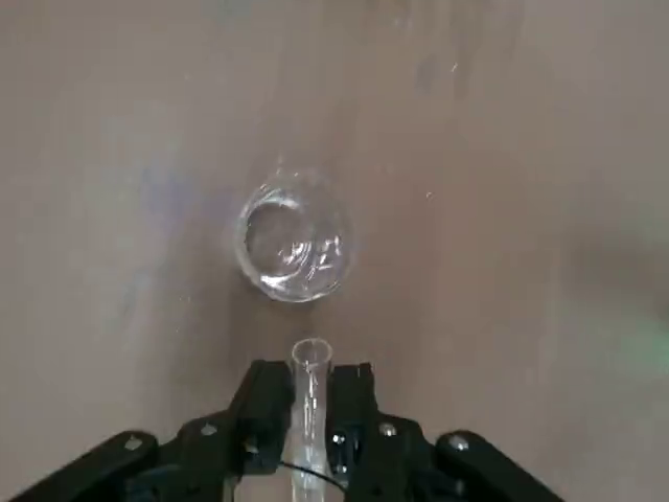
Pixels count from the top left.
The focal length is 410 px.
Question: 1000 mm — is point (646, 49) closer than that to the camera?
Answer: yes

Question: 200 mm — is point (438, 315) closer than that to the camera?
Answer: no

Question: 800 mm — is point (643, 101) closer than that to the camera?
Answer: yes

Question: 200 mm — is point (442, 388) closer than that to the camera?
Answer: no

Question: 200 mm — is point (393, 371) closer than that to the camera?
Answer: no

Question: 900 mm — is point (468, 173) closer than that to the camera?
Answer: yes

